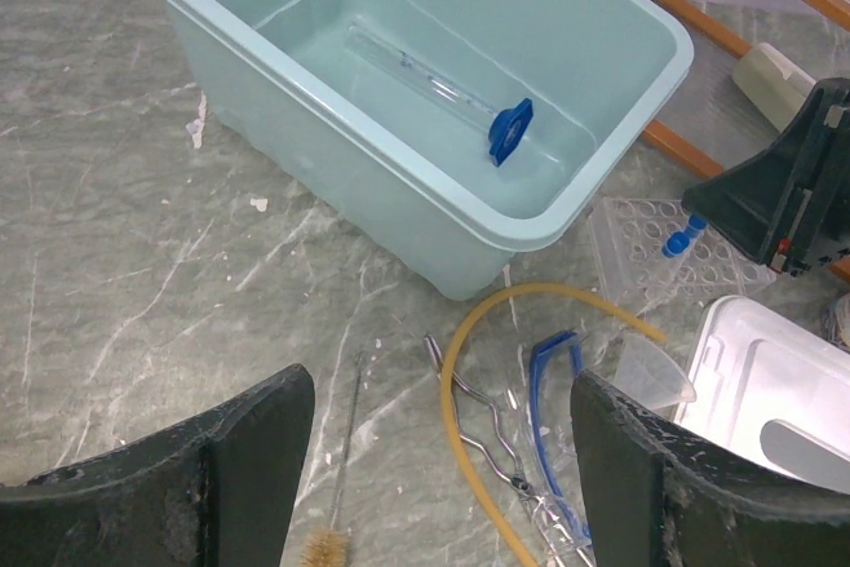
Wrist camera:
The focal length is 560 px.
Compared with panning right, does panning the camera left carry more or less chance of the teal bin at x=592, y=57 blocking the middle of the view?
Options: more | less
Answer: less
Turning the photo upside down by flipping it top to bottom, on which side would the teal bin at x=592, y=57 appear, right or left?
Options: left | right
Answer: right
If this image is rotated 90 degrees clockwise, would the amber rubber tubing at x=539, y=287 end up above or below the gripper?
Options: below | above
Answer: below
